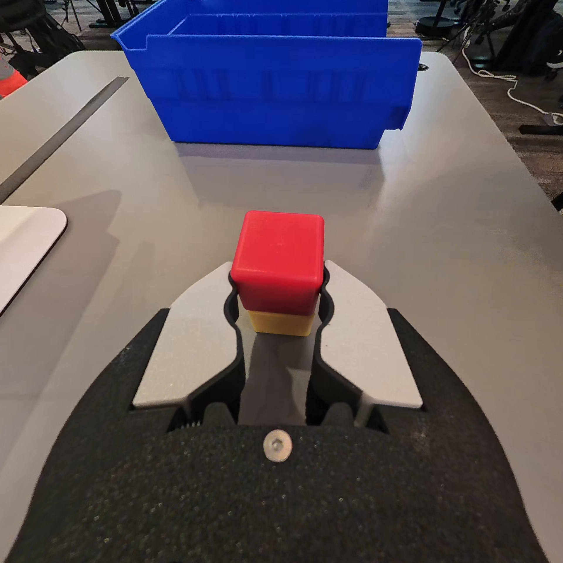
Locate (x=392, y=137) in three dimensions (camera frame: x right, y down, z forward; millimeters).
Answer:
(144, -188, 308)

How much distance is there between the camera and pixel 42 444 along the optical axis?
143 millimetres

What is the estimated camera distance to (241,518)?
4.0cm

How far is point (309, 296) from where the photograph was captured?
0.112 metres

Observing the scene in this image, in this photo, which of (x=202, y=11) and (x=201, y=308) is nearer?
(x=201, y=308)

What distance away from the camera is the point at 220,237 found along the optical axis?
0.740ft

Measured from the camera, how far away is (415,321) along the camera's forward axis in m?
0.178

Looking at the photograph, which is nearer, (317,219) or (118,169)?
(317,219)

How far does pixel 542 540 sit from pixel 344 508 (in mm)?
168

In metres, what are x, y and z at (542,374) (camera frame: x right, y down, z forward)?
(0.174, 0.062, 0.157)

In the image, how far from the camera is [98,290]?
19.8cm

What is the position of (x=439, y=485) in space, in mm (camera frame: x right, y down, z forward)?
(29, 38, 44)

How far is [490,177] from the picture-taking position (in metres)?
0.263

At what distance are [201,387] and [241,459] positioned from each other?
0.075 ft

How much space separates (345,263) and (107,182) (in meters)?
0.283

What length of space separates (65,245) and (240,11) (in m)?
0.394

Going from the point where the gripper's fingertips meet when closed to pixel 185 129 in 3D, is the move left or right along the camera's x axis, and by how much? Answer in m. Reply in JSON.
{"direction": "left", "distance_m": 0.117}

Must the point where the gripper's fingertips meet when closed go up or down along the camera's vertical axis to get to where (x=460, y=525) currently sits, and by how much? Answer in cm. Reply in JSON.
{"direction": "down", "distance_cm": 5.0}

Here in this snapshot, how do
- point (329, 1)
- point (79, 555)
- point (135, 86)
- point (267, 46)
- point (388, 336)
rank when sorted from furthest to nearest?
1. point (135, 86)
2. point (329, 1)
3. point (267, 46)
4. point (388, 336)
5. point (79, 555)

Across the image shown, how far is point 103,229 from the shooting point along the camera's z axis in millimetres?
234

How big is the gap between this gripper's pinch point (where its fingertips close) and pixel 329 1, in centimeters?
41.5

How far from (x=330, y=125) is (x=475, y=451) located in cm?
30.8

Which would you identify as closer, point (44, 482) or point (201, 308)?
point (44, 482)

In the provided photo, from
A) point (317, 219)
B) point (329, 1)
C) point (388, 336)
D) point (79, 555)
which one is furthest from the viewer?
point (329, 1)

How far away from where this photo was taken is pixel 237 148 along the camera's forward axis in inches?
11.87

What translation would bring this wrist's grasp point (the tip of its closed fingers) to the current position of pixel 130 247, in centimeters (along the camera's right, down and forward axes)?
(-14.1, -2.2, 7.8)

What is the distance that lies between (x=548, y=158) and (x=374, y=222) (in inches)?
82.27
